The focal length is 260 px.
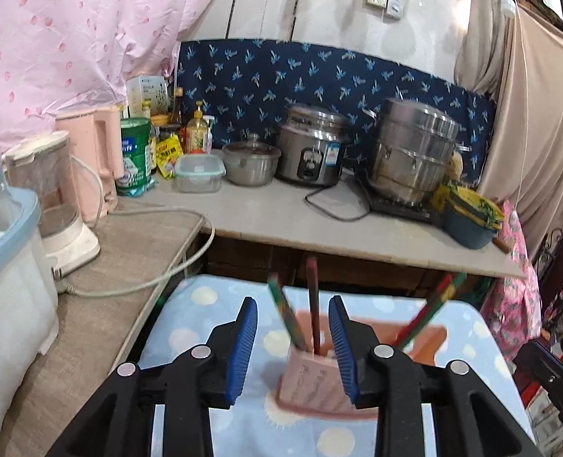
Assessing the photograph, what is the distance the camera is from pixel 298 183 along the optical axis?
2.797 feet

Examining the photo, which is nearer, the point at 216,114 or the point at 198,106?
the point at 198,106

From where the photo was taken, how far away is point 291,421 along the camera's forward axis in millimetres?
264

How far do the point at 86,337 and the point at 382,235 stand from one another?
682 mm

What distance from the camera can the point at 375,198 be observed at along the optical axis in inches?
30.40

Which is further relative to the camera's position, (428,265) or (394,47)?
(394,47)

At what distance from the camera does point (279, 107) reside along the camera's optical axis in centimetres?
97.9

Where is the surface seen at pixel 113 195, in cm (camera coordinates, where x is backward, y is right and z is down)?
(-51.5, -39.9, -8.1)

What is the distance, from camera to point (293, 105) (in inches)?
30.40

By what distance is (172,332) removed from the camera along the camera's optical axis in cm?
35.7

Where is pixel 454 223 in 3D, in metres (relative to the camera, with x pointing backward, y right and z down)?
(-0.699, 0.560, -0.021)

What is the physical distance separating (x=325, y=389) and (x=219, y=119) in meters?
1.091

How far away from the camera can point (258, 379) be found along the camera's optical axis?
316 millimetres

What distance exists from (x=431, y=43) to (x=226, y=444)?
1.499 meters

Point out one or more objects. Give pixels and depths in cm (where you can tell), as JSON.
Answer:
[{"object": "glass-lidded pot", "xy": [249, 165]}, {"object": "green tin", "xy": [136, 157], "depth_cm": 59.0}, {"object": "blender", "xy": [57, 215]}, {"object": "counter", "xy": [275, 215], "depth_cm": 65.8}, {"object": "rice cooker", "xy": [312, 148], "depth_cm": 76.8}, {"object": "pink utensil holder", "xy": [312, 383], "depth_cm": 23.3}]

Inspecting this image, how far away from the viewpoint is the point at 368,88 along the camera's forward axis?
0.887 m

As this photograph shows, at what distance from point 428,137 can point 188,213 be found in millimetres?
677

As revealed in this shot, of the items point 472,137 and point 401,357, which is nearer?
point 401,357
